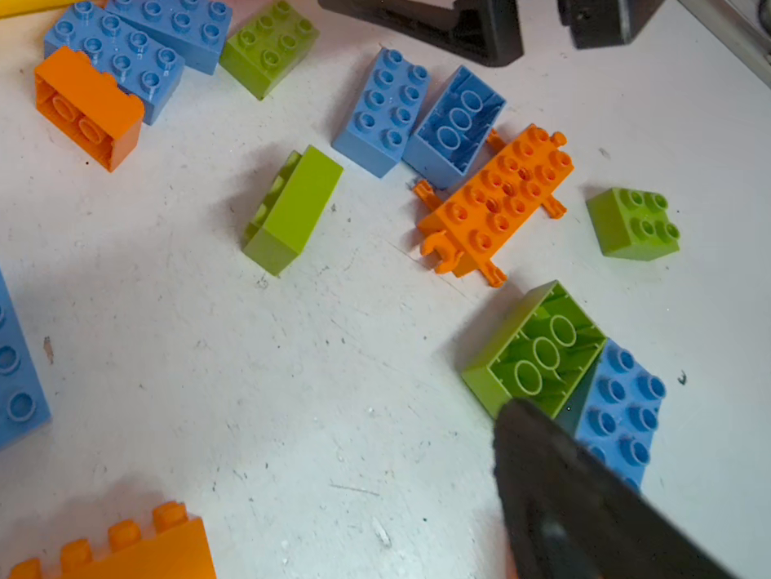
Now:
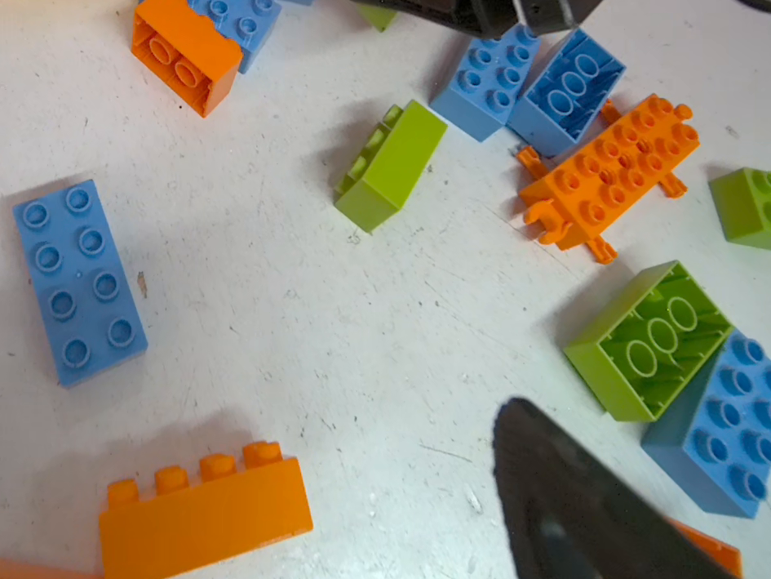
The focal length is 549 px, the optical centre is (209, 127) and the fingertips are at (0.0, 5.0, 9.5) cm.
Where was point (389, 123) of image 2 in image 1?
[289, 169]
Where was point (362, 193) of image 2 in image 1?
[265, 240]
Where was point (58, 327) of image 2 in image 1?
out of view
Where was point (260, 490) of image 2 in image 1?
[166, 555]
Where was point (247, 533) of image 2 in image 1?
out of view
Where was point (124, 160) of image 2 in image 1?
[29, 222]
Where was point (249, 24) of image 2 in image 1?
[152, 78]
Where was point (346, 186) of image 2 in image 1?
[250, 232]
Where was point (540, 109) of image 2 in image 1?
[430, 145]
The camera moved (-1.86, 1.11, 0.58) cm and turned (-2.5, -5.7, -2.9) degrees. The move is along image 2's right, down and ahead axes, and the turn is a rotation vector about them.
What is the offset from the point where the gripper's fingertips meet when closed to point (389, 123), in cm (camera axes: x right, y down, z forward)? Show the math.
Same point in image 1: (289, 169)
Lens distortion: small
Without the rotation = (289, 169) rotated by (2.5, 5.7, 2.9) degrees = (344, 151)
Shift in x = 344 - 389 = -45 px
Pixels from centre = 344 - 209 = 135 px
Depth = (focal length · move right - pixels from centre · move ahead) / shift = (549 · (-1.86) - 135 · 0.58) / (-45) = (-1021.14 - 78.3) / (-45) = -1099.44 / (-45) = 24.4 cm
Right of the camera = (x - centre x) · depth / focal length = (389 - 209) · 24.4 / 549 = 8.0 cm
Down from the camera = (y - centre y) · depth / focal length = (123 - 127) · 24.4 / 549 = -0.2 cm
From the fingertips = (right, down, depth) - fingertips = (8.0, -0.2, 24.4) - (0.0, 5.0, 9.5) = (8.0, -5.2, 14.9) cm
Between the fingers? no
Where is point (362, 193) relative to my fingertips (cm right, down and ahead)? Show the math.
Same point in image 1: (265, 240)
Lens distortion: small
Without the rotation = (265, 240) rotated by (2.5, 5.7, 2.9) degrees = (315, 221)
Shift in x = 315 - 362 = -47 px
Pixels from centre = 315 - 209 = 106 px
Depth = (focal length · move right - pixels from centre · move ahead) / shift = (549 · (-1.86) - 106 · 0.58) / (-47) = (-1021.14 - 61.48) / (-47) = -1082.62 / (-47) = 23.0 cm
Right of the camera ≈ 6.4 cm
Down from the camera ≈ 2.6 cm
From the fingertips = (right, down, depth) - fingertips = (6.4, 2.6, 23.0) - (0.0, 5.0, 9.5) = (6.4, -2.4, 13.5) cm
Between the fingers? no
